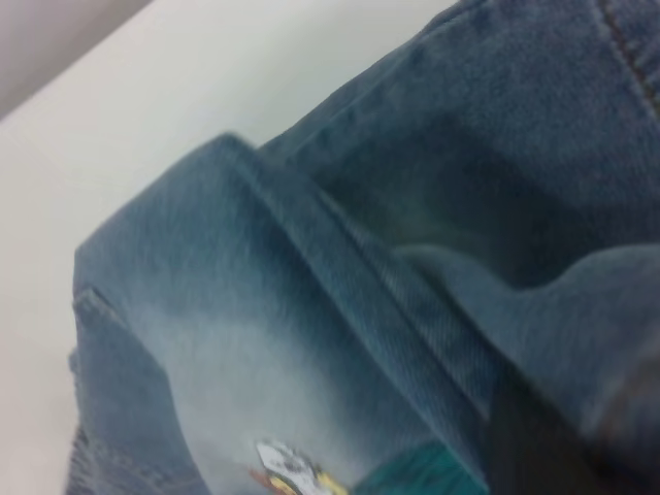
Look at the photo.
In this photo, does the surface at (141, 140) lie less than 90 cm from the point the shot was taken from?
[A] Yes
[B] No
[A]
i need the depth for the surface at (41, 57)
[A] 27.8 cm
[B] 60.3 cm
[B]
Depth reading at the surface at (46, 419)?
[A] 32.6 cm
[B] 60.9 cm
[B]
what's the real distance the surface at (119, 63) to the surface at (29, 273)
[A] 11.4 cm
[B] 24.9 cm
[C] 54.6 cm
[B]
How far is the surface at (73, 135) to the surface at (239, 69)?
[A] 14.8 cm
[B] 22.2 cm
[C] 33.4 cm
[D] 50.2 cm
[B]
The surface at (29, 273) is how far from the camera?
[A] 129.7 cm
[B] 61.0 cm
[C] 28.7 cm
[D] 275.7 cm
[B]
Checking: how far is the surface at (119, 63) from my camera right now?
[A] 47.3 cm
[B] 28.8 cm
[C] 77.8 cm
[A]
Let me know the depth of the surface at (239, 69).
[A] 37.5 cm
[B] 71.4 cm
[A]
